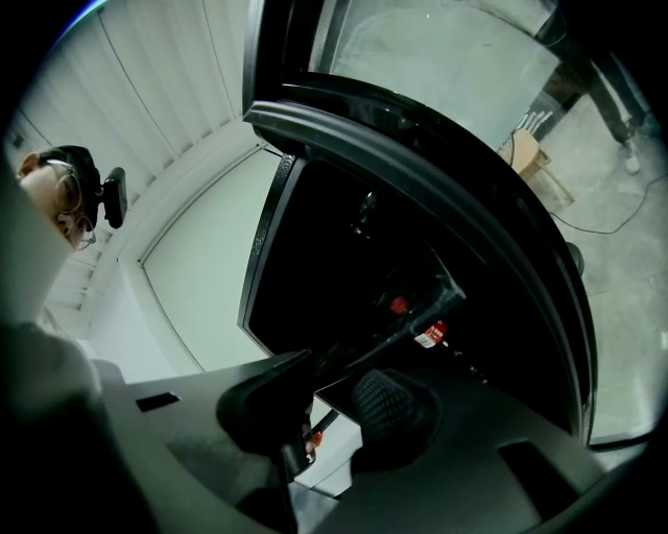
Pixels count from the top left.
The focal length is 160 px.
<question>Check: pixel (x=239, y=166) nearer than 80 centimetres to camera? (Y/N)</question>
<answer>N.</answer>
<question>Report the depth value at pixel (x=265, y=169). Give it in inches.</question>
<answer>Approximately 48.1 inches.</answer>
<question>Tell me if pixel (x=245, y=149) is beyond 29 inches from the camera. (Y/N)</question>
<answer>Y.</answer>
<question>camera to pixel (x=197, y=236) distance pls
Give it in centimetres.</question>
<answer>Approximately 101.1 centimetres.</answer>
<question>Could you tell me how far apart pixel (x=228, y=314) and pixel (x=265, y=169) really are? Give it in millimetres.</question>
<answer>Approximately 1242 millimetres.</answer>
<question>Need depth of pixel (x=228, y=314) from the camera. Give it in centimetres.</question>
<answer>Approximately 87.7 centimetres.</answer>
